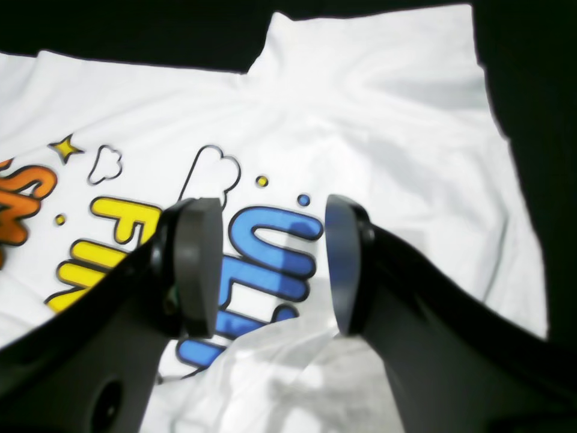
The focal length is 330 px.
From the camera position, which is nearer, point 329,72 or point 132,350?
point 132,350

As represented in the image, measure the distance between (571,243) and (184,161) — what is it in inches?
11.56

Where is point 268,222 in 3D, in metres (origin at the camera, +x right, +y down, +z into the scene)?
(-0.016, 0.005, 0.261)

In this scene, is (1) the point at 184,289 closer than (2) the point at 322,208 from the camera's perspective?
Yes

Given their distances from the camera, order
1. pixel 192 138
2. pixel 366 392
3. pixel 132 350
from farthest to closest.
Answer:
pixel 192 138, pixel 366 392, pixel 132 350

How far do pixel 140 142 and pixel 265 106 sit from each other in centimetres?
11.9

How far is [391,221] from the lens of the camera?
244 millimetres

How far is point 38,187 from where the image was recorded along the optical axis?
29.7 centimetres

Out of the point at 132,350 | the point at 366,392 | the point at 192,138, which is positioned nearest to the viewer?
the point at 132,350

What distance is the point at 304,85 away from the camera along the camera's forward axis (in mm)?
290

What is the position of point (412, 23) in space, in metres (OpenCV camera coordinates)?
(0.109, -0.171, 0.296)

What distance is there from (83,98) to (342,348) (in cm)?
32.7

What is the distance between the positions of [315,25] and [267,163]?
14.1 centimetres

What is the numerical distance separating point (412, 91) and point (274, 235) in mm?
164

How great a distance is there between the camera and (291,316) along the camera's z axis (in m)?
0.24

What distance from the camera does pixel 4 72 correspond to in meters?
0.33

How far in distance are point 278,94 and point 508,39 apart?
0.645 feet

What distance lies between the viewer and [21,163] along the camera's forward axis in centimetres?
30.5

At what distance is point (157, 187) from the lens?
28.3 cm

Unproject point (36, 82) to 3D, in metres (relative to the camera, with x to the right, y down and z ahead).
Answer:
(-0.262, -0.140, 0.326)

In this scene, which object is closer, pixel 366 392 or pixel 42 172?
pixel 366 392

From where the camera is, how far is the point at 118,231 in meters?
0.28

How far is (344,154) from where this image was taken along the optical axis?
10.53 inches
